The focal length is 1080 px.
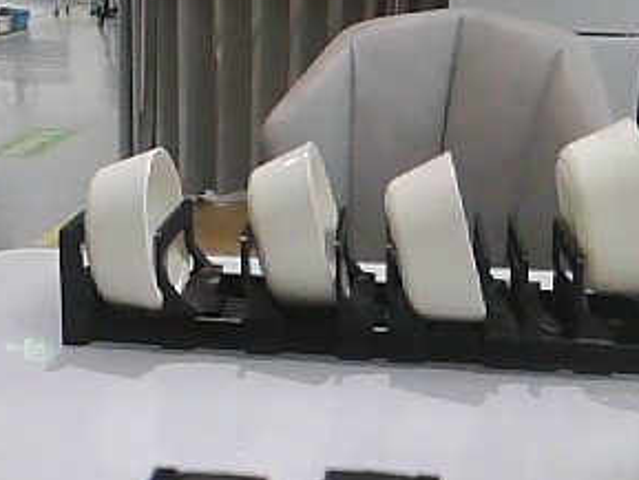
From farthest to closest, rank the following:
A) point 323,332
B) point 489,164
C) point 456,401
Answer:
point 489,164, point 323,332, point 456,401

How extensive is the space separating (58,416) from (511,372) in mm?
291

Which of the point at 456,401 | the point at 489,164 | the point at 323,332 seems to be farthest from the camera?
the point at 489,164

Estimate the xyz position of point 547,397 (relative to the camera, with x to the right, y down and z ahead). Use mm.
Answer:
(141, 97, 670)

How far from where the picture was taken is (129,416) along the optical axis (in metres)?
0.622

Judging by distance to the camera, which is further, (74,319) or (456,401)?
(74,319)

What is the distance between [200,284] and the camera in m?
0.773

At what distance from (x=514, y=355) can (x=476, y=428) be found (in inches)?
3.64

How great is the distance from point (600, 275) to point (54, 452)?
1.177ft

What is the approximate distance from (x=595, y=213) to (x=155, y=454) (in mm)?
313

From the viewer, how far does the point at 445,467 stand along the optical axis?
1.889ft

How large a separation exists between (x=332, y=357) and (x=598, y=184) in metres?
0.202

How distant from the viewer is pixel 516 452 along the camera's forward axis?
0.597 meters

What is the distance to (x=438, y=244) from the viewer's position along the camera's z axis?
2.246 feet

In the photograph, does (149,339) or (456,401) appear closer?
(456,401)

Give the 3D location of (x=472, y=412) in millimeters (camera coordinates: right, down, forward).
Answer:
(91, 103, 645)

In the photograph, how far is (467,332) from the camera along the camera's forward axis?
0.705 meters

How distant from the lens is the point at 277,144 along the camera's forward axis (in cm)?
152.7

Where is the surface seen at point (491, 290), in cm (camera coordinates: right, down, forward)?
(12.2, 3.6, 77.2)

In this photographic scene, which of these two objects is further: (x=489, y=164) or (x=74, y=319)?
(x=489, y=164)

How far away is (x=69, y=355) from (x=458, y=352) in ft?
0.840

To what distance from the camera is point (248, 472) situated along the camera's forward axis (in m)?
0.558

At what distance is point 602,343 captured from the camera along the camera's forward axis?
0.697 meters
